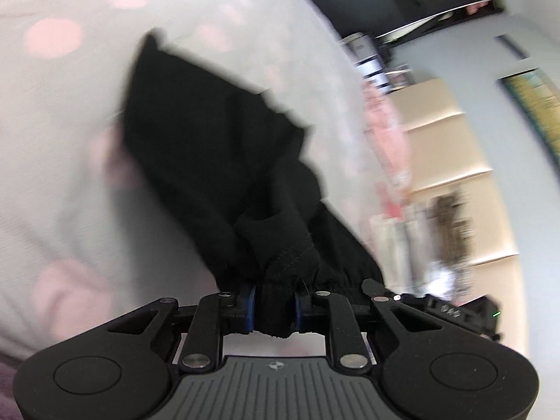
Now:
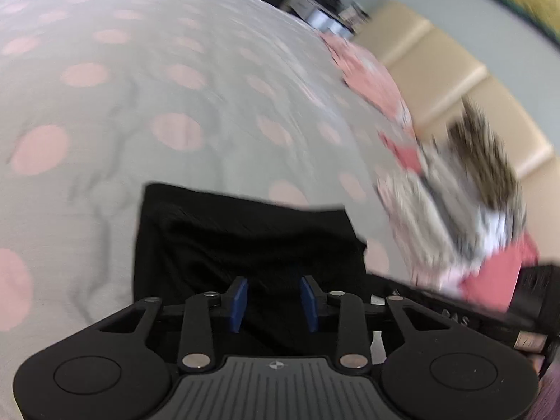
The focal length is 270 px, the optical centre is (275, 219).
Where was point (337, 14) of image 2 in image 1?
[388, 69]
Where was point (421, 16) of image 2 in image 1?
[454, 100]
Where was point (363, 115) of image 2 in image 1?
[373, 163]
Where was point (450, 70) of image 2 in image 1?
[457, 158]
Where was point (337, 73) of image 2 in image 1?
[363, 121]
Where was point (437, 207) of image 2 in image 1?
[403, 250]
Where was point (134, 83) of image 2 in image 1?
[245, 67]
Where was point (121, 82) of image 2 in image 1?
[238, 61]
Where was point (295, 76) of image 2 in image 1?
[339, 111]
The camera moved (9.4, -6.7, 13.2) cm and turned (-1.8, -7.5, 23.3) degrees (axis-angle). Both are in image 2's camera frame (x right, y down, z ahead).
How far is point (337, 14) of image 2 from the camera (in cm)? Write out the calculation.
Same point in image 1: (388, 69)
Lens distortion: too large to triangulate
Estimated depth ≈ 155.7 cm
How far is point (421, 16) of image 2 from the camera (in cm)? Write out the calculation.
Same point in image 1: (454, 100)
Lens distortion: too large to triangulate
Estimated depth ≈ 100.3 cm
